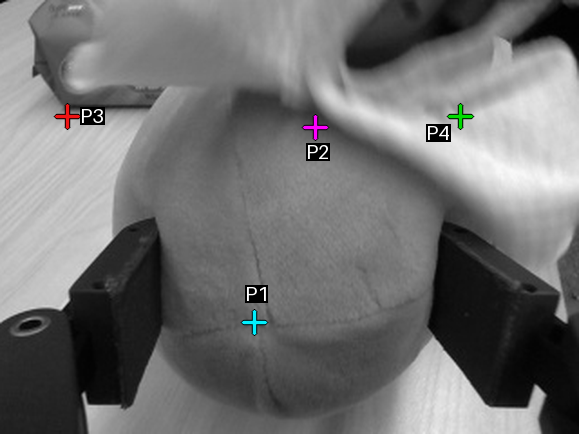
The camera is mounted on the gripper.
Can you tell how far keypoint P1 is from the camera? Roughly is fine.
75 millimetres.

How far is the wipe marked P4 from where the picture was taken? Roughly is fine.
109 millimetres.

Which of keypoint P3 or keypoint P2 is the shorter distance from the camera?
Keypoint P2.

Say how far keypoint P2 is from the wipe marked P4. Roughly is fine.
49 millimetres.

